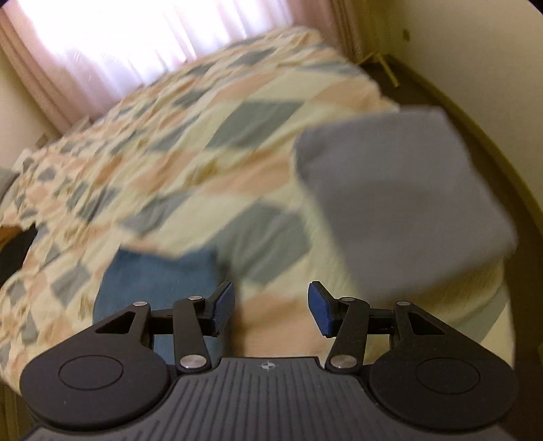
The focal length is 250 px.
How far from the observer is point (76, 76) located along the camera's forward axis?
4.355ft

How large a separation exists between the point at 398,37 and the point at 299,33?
118.5 centimetres

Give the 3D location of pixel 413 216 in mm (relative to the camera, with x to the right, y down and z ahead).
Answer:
(127, -10, 196)

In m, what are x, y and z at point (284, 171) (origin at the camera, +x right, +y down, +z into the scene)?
(0.028, -0.097, 0.423)

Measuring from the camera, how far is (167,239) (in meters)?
0.427

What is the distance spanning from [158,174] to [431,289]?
587mm

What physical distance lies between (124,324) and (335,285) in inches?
7.95

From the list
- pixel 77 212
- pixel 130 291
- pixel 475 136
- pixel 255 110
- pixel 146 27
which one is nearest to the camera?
pixel 130 291

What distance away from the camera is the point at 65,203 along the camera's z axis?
0.738 metres

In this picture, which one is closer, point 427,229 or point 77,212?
point 427,229

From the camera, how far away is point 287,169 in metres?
0.424

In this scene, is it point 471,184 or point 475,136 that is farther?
point 475,136

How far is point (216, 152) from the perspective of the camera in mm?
506

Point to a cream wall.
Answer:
[475,41]

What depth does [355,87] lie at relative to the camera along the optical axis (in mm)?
458

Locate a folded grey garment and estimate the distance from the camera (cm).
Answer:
(400,190), 20.8 cm

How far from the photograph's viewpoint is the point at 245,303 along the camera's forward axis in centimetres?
31.6

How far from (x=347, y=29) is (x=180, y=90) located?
1.387m

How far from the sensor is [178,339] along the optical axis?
6.5 cm
